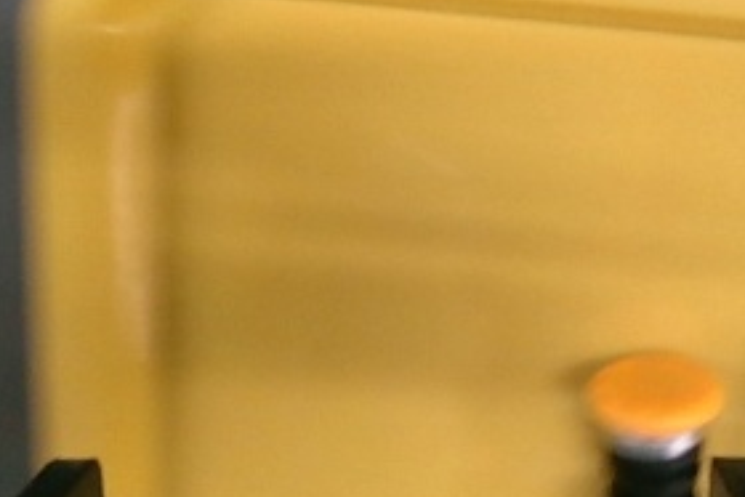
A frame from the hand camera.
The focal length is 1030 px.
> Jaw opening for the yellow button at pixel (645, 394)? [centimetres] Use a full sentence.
The true width of the yellow button at pixel (645, 394) is 3.8 cm.
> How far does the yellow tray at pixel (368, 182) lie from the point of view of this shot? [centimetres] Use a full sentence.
The yellow tray at pixel (368, 182) sits 31.4 cm from the camera.
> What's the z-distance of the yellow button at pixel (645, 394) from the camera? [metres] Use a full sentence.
The camera sees the yellow button at pixel (645, 394) at a depth of 0.300 m.
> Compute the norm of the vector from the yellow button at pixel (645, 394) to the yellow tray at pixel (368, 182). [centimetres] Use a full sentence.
From the yellow button at pixel (645, 394) to the yellow tray at pixel (368, 182) it is 10.3 cm.
